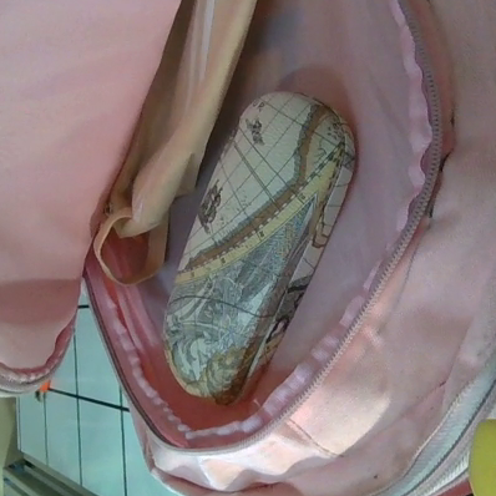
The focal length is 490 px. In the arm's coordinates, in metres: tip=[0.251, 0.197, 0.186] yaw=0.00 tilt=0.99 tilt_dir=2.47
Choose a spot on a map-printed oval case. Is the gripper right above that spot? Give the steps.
Map-printed oval case: at (258, 244)
Going straight down, the gripper lands at: (460, 390)
Error right in the picture: about -0.081 m
Error up in the picture: about 0.054 m
Picture right, in the arm's axes = (cos(yaw), sin(yaw)) = (cos(0.00), sin(0.00)) = (1.000, 0.000)
Picture up, in the arm's axes = (-sin(yaw), cos(yaw)) = (0.000, 1.000)
Move = error right * picture right + error up * picture up = -0.081 * (1.000, 0.000) + 0.054 * (0.000, 1.000) = (-0.081, 0.054) m
New position = tip + move = (0.251, 0.197) + (-0.081, 0.054) = (0.170, 0.251) m
Distance to move = sqrt((-0.081)^2 + 0.054^2) = 0.097 m
Lined up (within 0.02 m)? 0.097 >= 0.02, so no
